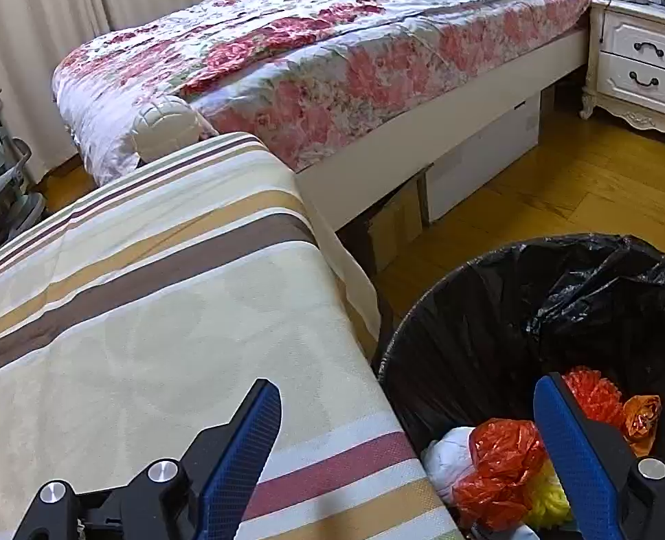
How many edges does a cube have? 12 edges
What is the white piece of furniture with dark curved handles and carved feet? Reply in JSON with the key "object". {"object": "nightstand"}
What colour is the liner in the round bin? Black
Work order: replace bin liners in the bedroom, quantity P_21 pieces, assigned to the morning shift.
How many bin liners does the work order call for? P_21 pieces
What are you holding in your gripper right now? My gripper is open and isn't holding anything.
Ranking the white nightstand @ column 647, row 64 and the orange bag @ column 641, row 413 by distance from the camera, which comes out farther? the white nightstand
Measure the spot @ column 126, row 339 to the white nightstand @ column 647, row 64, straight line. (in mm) 1767 millimeters
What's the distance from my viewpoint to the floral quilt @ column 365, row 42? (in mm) 692 millimeters
